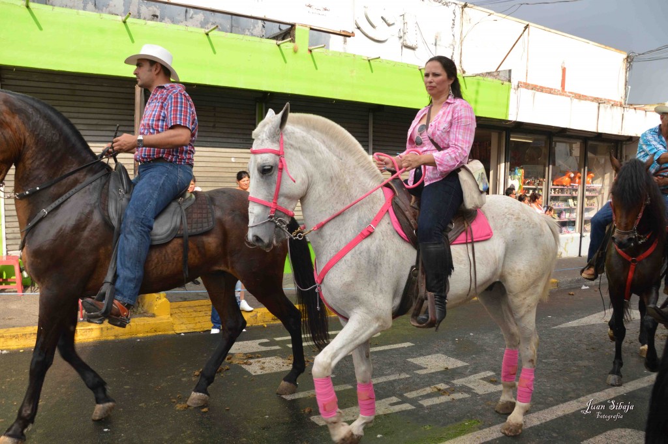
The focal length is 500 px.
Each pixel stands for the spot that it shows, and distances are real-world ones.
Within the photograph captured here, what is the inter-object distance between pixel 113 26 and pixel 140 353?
5830mm

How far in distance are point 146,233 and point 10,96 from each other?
4.70 ft

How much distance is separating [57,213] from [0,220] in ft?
19.8

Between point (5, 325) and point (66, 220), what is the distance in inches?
147

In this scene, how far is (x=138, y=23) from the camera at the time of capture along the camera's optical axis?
881 centimetres

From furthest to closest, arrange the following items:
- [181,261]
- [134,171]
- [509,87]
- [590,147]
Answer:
1. [590,147]
2. [509,87]
3. [134,171]
4. [181,261]

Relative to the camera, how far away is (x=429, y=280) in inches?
134

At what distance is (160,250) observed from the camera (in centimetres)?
411

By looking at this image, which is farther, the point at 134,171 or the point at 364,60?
the point at 364,60

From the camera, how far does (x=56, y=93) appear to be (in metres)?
8.94

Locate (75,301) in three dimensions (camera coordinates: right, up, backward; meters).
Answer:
(-2.02, -0.62, -3.88)

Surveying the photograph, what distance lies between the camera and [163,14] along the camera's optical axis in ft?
33.8

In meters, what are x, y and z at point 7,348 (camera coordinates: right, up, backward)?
(-3.90, -1.51, -5.94)

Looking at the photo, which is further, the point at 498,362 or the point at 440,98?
the point at 498,362

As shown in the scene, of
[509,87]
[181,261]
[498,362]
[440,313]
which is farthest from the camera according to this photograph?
[509,87]

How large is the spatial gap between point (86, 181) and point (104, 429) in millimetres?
1942

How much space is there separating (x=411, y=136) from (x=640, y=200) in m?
2.60

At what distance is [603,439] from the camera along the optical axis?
3805 millimetres

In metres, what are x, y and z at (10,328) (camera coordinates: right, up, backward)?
(-4.03, -1.33, -6.19)

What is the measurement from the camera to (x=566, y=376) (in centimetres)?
523

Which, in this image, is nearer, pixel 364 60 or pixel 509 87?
pixel 364 60

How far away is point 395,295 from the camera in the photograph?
11.4ft

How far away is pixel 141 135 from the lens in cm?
387
